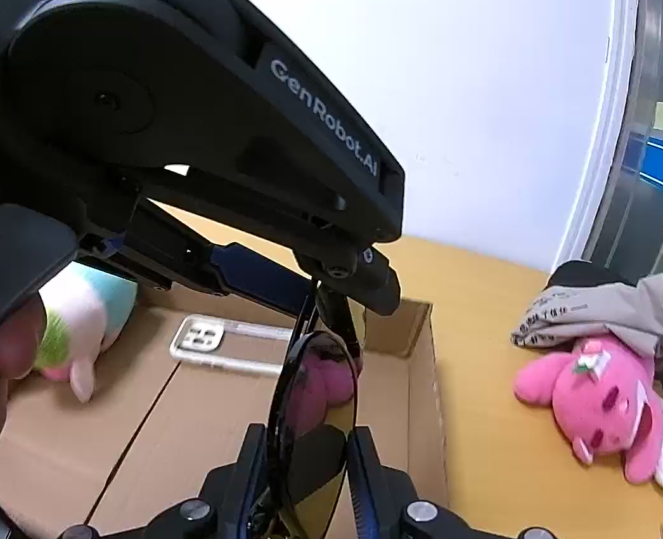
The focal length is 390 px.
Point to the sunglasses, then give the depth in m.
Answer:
(315, 393), 0.105 m

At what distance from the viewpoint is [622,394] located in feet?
1.081

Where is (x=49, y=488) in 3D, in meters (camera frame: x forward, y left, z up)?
(0.225, 0.240, -0.176)

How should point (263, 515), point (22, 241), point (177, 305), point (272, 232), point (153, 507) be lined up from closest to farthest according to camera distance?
1. point (22, 241)
2. point (263, 515)
3. point (272, 232)
4. point (153, 507)
5. point (177, 305)

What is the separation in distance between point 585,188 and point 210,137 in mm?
1022

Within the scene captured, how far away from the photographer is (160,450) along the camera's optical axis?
0.295 meters

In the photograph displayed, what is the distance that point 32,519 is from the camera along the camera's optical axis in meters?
0.193

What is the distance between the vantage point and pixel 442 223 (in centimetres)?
92.3

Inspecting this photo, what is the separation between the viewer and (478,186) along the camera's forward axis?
87.2 centimetres

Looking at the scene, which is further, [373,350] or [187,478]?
[373,350]

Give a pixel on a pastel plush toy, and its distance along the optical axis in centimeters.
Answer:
[83, 324], 32.1 centimeters

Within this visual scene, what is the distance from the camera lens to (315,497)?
0.317 ft

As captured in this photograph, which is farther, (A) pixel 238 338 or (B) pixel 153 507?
(A) pixel 238 338

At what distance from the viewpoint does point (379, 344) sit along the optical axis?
47.2cm

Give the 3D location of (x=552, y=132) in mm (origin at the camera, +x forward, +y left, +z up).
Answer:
(786, -526, 347)

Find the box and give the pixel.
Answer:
[423,400]

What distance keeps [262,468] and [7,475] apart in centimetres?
32.5

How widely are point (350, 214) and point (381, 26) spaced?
0.844 metres

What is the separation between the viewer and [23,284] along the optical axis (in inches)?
2.28

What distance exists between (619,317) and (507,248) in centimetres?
50.7
